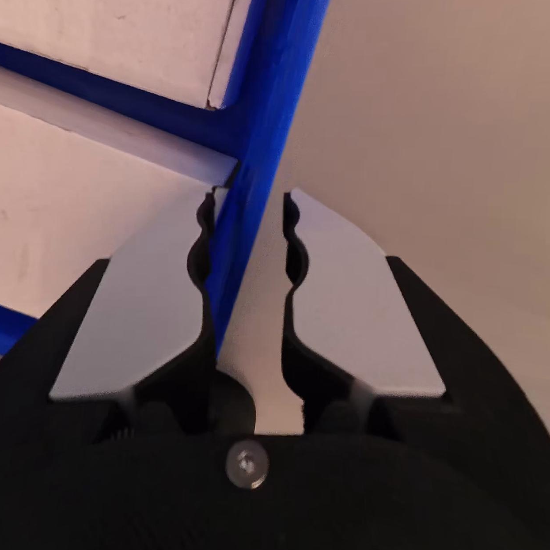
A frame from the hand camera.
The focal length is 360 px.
- For the spot at column 450, row 509 and the beige table at column 494, row 67, which is farther from the camera?
- the beige table at column 494, row 67
- Tell which is farther away: the spot at column 493, row 372 or the spot at column 350, row 151.
- the spot at column 350, row 151
- Which has the lower depth value, the spot at column 77, row 360 or the spot at column 185, row 169?
- the spot at column 77, row 360
- How much extra distance from the camera does the spot at column 355, row 260 have compared with the spot at column 66, row 381?
- around 2.9 centimeters
- How distant is the spot at column 493, row 372 from the spot at column 350, row 151?
- around 14.2 centimeters
- What's the as-the-crow-flies distance from the beige table at column 494, row 67 to the spot at column 355, row 260?
- around 14.5 centimeters
